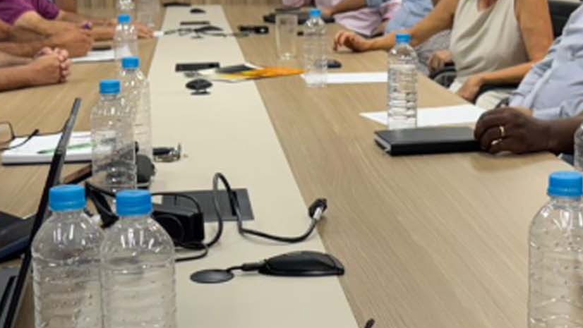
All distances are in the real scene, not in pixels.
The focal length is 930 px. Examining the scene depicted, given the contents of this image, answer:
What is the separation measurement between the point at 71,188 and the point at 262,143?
1.28 m

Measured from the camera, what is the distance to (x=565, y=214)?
1.28 metres

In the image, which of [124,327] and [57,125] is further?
[57,125]

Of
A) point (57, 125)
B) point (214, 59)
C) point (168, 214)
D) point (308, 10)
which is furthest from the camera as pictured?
point (308, 10)

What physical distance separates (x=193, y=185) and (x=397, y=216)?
46 cm

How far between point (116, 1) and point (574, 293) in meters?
5.70

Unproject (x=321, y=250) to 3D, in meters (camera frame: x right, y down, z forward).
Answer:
(0.05, 0.14, 1.57)

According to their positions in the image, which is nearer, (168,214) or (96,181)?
(168,214)

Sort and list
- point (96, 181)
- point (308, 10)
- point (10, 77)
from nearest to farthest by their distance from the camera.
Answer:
point (96, 181), point (10, 77), point (308, 10)

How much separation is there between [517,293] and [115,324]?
2.01 feet

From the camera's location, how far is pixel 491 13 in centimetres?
403

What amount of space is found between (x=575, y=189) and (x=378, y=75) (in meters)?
2.17

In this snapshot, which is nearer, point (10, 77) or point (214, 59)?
point (10, 77)

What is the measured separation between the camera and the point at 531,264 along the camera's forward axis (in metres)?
1.36

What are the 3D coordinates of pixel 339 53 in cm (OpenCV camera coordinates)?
(20, -46, 393)

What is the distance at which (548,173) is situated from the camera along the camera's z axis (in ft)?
6.67

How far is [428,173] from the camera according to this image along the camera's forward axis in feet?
6.67

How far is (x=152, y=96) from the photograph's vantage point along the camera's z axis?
9.76ft

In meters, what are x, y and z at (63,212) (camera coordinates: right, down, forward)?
(-0.27, 0.06, 1.09)

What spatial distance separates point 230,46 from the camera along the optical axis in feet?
13.6

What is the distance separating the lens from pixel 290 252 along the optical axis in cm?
156

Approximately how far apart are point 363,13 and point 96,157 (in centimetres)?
376

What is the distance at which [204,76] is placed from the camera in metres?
3.32
